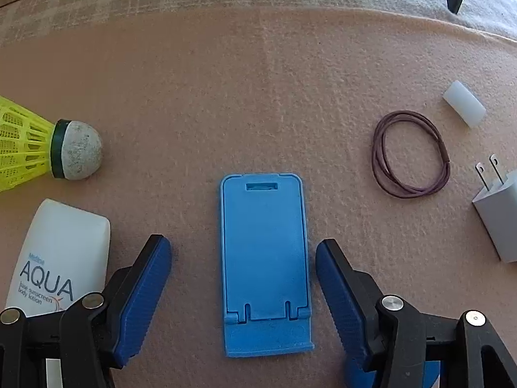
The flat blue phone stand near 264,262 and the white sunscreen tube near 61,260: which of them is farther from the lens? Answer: flat blue phone stand
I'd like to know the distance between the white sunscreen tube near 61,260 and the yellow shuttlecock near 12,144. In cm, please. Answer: 5.3
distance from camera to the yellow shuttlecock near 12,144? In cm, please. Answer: 10.0
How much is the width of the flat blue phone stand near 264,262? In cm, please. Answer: 3.7
